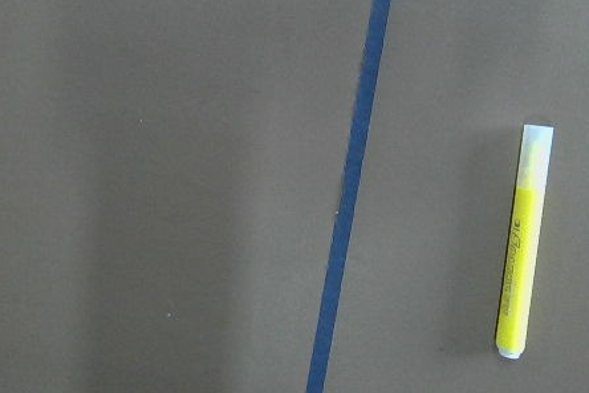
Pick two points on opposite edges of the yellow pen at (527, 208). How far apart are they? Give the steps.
Real size ~ 13.3 cm
Edge pixels: (508, 357), (538, 125)
Size in the image = sqrt((538 - 508)**2 + (357 - 125)**2) = 234 px
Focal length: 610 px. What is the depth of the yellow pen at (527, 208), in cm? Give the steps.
Depth = focal length * real size / size in the image = 610 * 13.3 / 234 = 34.7 cm
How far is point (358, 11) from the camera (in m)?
0.347
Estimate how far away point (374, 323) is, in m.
0.360
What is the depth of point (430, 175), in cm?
35.2
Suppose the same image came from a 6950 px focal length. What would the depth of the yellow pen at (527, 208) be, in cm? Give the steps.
Depth = focal length * real size / size in the image = 6950 * 13.3 / 234 = 395.0 cm
